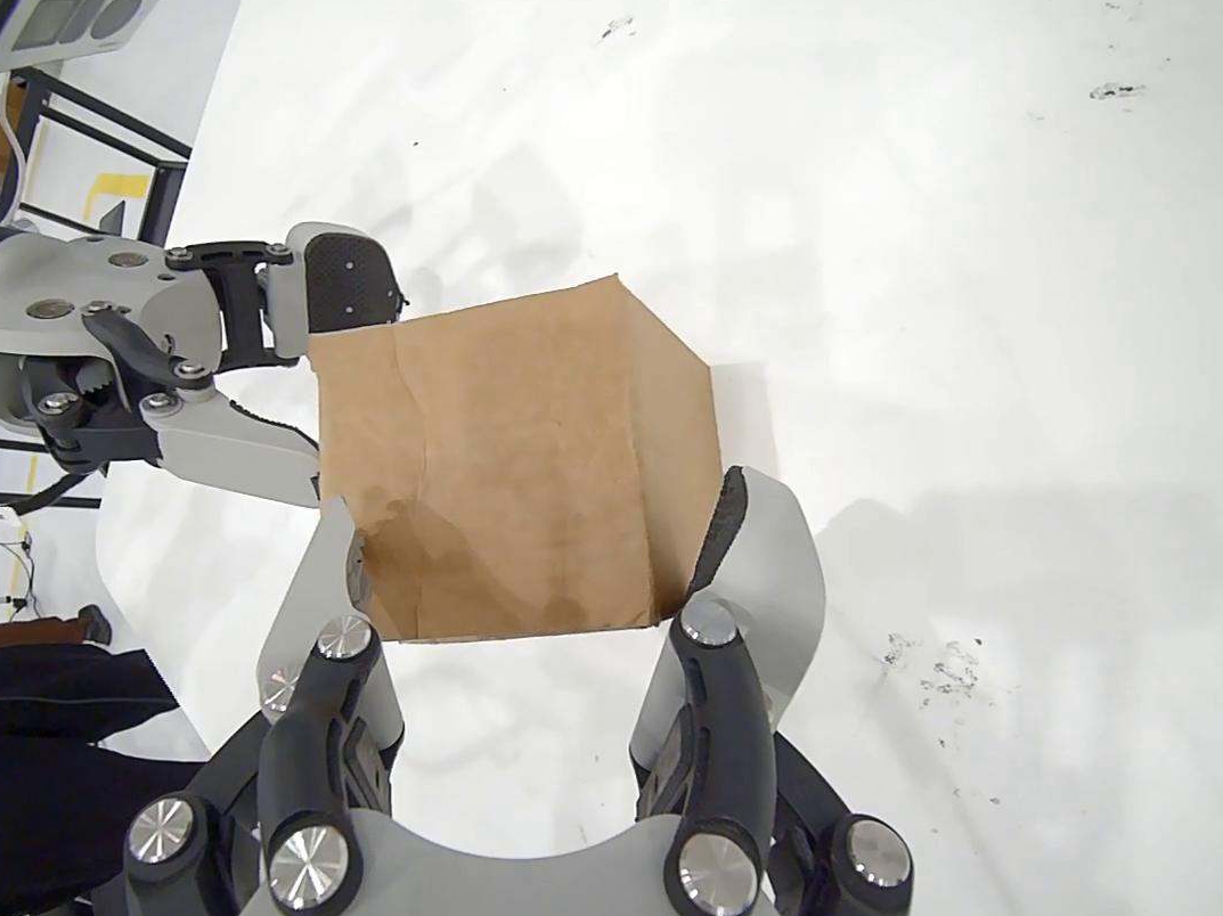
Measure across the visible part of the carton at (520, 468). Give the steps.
Real span ≈ 7.3 cm
Edges: (503, 300), (537, 636)
Apparent span = √((537 - 503)² + (636 - 300)²) = 338 px
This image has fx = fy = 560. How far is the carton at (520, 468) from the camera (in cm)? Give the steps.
Depth = focal length × real span / apparent span = 560 × 7.3 / 338 = 12.1 cm
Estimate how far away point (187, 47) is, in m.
1.88
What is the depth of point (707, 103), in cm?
19.6
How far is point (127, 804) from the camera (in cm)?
72.3
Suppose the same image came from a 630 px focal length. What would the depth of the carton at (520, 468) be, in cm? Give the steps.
Depth = focal length × real span / apparent span = 630 × 7.3 / 338 = 13.6 cm
